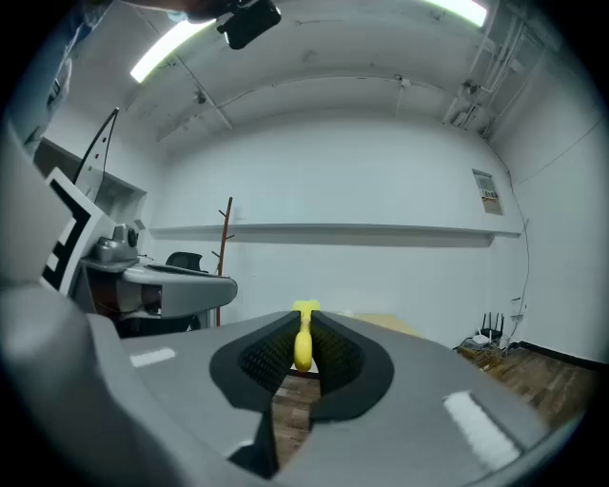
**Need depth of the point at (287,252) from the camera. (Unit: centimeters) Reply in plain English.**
The camera is separated from the point at (287,252) by 131.1 centimeters.

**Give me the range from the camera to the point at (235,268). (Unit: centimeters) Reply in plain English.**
The range from the camera to the point at (235,268) is 138.8 centimeters.

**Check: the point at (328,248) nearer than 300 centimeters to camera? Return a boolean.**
true

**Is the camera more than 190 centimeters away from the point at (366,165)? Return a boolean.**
false

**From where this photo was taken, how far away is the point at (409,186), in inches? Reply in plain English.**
Seen from the camera, the point at (409,186) lies at a depth of 41.4 inches.

